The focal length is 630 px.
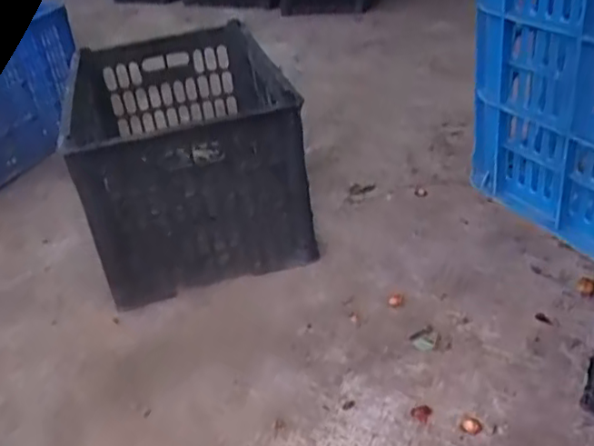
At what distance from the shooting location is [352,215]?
116.5 centimetres

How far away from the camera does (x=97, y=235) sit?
937 mm

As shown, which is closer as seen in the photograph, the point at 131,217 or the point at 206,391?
the point at 206,391

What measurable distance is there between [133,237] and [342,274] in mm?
344

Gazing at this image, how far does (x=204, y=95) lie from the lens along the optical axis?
50.42 inches

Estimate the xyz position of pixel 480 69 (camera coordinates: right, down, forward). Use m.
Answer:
(0.170, -0.143, 0.581)

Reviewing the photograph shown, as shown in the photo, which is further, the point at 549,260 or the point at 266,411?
the point at 549,260

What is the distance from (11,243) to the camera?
1209mm

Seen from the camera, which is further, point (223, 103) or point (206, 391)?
point (223, 103)

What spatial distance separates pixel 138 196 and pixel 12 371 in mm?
305

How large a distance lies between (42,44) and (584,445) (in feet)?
4.289

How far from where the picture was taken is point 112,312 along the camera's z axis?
0.982m

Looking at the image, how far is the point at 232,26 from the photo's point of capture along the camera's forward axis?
3.860ft

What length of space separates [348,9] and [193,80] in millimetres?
893

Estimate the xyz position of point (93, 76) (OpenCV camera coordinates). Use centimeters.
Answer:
(-38.8, -27.8, 118.9)

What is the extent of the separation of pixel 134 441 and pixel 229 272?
33.1cm

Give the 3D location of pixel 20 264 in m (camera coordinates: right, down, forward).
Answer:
(-0.499, 0.075, 1.130)

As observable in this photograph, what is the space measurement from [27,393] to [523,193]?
0.692 m

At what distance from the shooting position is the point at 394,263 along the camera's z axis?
1.036 metres

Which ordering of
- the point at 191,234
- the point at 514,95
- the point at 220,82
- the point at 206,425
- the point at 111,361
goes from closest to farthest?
the point at 514,95 → the point at 206,425 → the point at 111,361 → the point at 191,234 → the point at 220,82

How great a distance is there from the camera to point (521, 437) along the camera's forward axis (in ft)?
2.448

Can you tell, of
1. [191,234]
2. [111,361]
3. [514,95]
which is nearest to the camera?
[514,95]

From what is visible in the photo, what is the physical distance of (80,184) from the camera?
2.849 feet
